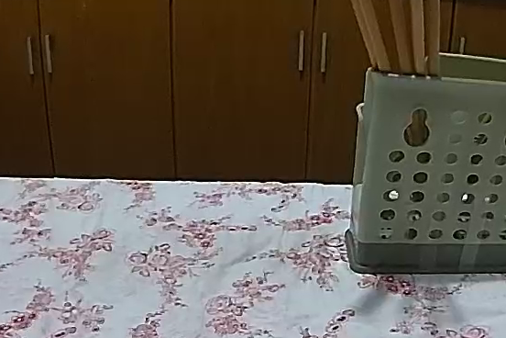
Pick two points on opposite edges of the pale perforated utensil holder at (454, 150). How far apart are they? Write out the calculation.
True size ~ 15.6 cm
Opposite edges: (445, 272), (467, 56)
Size in pixels = sqrt((467 - 445)**2 + (272 - 56)**2) = 217 px
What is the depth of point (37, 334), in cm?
31.5
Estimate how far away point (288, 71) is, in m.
1.515
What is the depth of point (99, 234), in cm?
42.7
